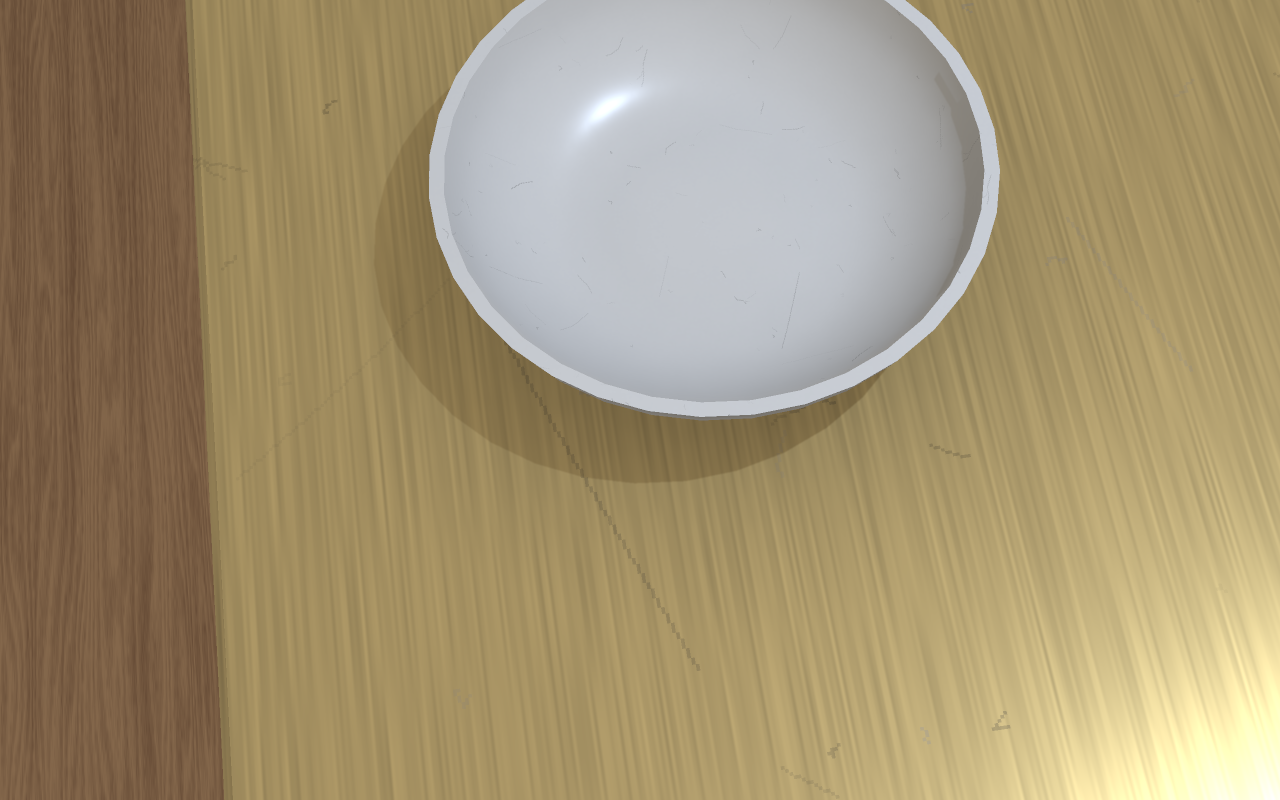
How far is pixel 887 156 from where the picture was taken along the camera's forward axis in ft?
1.36

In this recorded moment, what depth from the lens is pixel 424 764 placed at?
36.8 centimetres

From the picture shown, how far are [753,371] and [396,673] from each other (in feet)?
0.30

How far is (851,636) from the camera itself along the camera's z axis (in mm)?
377

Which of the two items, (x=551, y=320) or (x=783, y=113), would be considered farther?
(x=783, y=113)

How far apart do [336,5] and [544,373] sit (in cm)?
10.5

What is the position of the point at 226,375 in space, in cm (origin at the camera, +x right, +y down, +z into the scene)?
(-8.3, -0.5, 40.7)

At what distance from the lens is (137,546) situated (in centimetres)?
109.4

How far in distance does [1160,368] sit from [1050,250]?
0.03 metres

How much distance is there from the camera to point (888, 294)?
400 mm

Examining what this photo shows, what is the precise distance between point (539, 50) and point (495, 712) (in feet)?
0.45

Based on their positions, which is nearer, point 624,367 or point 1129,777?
point 1129,777

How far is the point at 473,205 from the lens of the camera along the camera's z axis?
404mm

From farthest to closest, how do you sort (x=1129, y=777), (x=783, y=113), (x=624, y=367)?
(x=783, y=113), (x=624, y=367), (x=1129, y=777)

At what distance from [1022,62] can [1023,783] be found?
0.16 metres

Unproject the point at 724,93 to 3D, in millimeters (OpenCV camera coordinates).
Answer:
(18, -65, 429)

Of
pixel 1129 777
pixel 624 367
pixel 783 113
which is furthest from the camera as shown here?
pixel 783 113

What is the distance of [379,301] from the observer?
1.357 ft

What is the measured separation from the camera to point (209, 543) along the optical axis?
43.04 inches

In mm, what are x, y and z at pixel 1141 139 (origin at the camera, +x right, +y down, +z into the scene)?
(106, -55, 426)

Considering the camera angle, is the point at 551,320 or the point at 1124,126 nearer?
the point at 551,320

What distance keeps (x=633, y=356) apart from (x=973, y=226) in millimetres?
71

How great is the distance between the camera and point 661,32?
42.7cm
